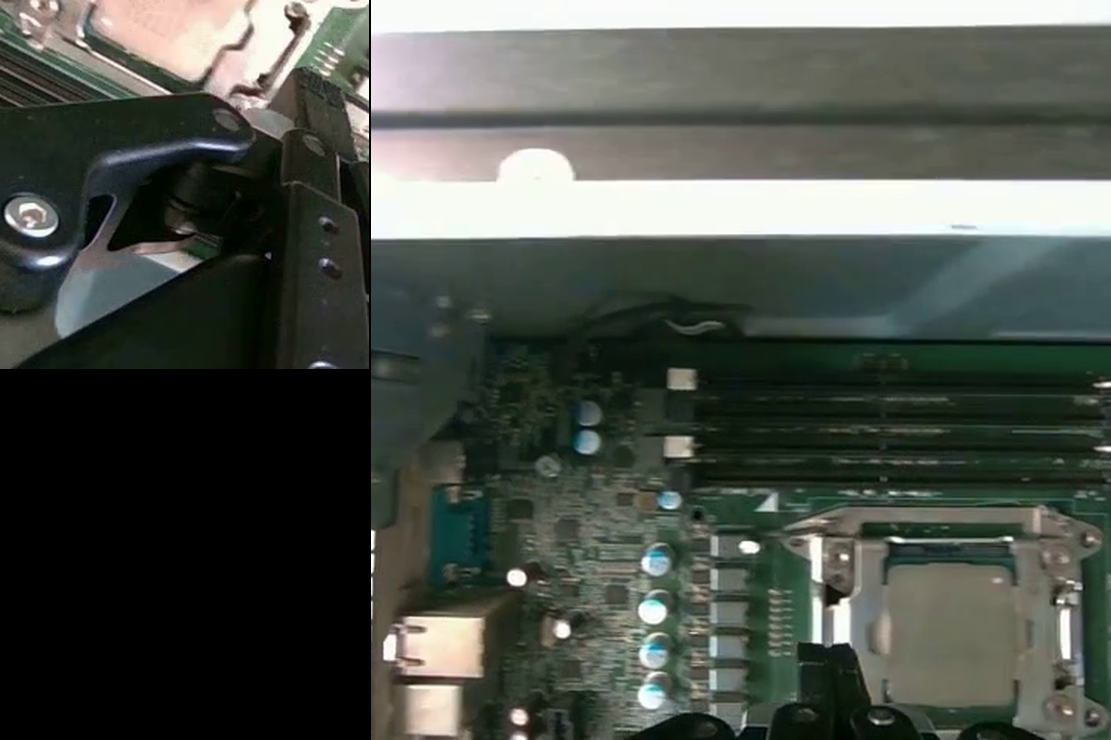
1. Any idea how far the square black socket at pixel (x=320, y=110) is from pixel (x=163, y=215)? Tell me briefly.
Just about 0.052 m.
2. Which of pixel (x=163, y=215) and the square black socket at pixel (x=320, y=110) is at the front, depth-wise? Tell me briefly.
Pixel (x=163, y=215).
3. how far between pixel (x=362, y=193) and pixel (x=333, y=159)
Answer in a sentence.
That's roughly 0.009 m.
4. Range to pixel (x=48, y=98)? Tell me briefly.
Somewhere near 0.206 m.
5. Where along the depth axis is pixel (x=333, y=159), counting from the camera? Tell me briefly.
Around 0.119 m.
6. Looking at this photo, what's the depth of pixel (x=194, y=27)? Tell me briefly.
About 0.176 m from the camera.
